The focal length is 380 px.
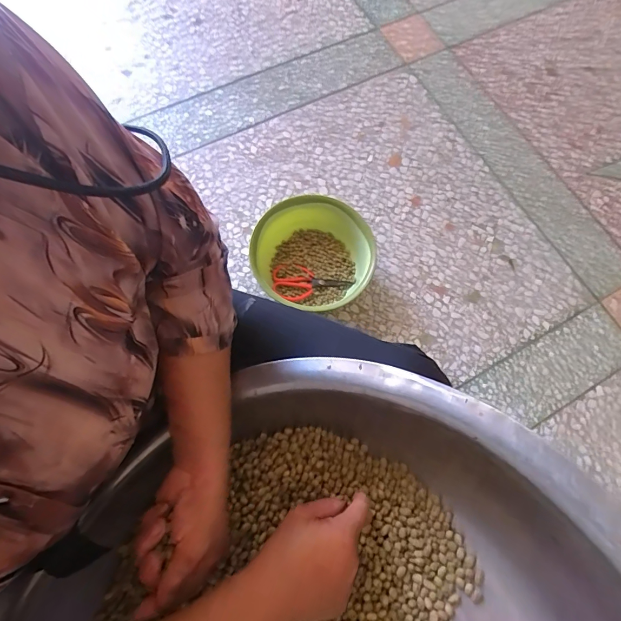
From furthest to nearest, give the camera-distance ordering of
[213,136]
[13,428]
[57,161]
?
[213,136]
[13,428]
[57,161]

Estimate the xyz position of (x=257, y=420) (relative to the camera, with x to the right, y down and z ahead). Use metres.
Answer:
(-0.060, 0.124, 0.430)

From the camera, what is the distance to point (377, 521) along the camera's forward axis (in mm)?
405

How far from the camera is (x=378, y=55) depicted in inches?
43.80

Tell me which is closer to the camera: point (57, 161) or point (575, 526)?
point (57, 161)

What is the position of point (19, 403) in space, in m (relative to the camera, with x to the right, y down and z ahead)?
(-0.169, 0.054, 0.222)

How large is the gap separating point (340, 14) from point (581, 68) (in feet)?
2.43

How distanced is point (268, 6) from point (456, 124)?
26.10 inches

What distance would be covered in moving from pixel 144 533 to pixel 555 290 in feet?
3.19

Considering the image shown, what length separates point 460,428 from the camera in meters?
0.32

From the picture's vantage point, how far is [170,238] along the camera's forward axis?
0.31 metres

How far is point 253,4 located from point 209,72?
0.954 feet

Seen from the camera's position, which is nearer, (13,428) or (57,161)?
(57,161)

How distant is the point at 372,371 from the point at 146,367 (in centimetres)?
19.9

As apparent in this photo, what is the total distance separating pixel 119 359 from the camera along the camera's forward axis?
27.1 cm

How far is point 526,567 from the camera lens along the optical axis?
1.082 ft

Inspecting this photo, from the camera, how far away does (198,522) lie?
32.2 cm

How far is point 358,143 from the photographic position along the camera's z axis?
103.7 cm

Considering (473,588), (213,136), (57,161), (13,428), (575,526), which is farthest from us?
(213,136)

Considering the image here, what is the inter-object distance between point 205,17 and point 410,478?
4.332 ft

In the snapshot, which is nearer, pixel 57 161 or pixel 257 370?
pixel 57 161

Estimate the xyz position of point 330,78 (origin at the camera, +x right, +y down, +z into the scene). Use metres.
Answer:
(0.056, -0.654, 1.078)

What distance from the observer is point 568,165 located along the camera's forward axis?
1.05 meters
